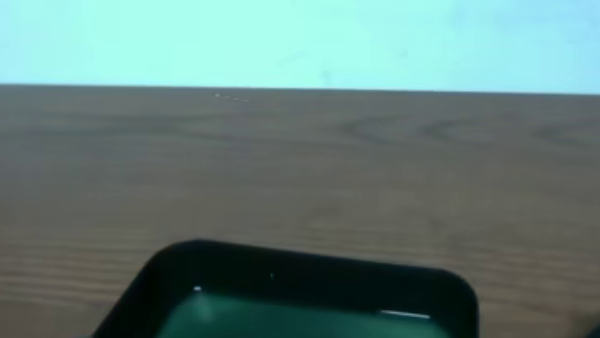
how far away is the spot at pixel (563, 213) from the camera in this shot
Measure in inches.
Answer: 15.3 inches.
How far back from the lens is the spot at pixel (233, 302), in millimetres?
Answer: 326 millimetres.
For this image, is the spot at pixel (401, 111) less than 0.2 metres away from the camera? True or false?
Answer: False.
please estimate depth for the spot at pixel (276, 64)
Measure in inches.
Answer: 23.8 inches.
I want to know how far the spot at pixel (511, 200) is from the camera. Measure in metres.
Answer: 0.409 metres.
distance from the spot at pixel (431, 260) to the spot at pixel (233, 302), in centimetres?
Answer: 13.4 centimetres.
